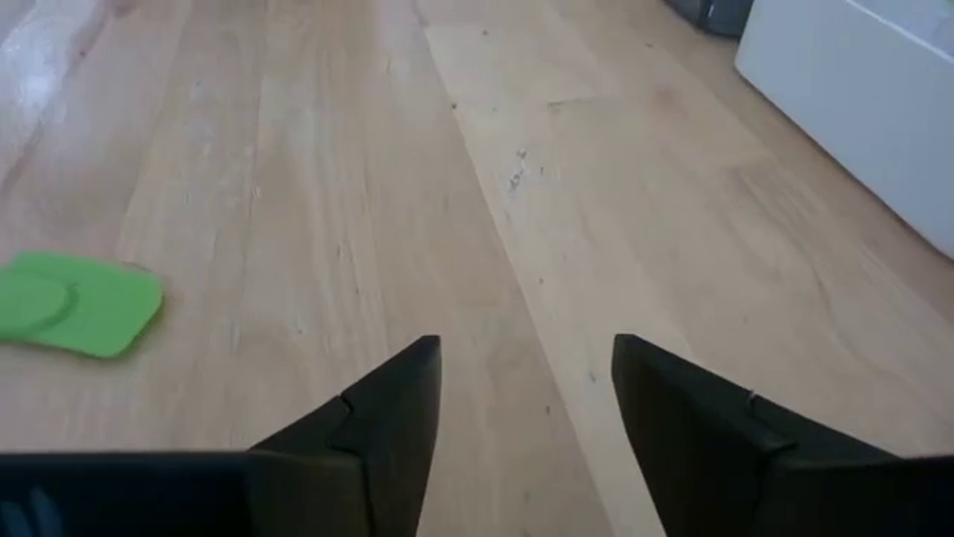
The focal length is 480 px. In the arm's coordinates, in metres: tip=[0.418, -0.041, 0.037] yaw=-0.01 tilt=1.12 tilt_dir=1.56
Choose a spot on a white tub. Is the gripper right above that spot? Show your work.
White tub: pixel (839, 61)
Going straight down, the gripper lands at: (517, 429)
Offset right in the image ≈ 0.148 m
Offset up in the image ≈ 0.151 m
Image right, in the arm's axes = (cos(yaw), sin(yaw)) = (cos(-0.01), sin(-0.01)) = (1.000, -0.010)
Image up, in the arm's axes = (-sin(yaw), cos(yaw)) = (0.010, 1.000)
Move = offset right · image right + offset up · image up = 0.148 · (1.000, -0.010) + 0.151 · (0.010, 1.000) = (0.150, 0.150) m
New position = tip + move = (0.418, -0.041) + (0.150, 0.150) = (0.568, 0.109) m
Distance to move = √(0.150² + 0.150²) = 0.212 m
Lined up (within 0.02 m)? 0.212 ≥ 0.02, so no
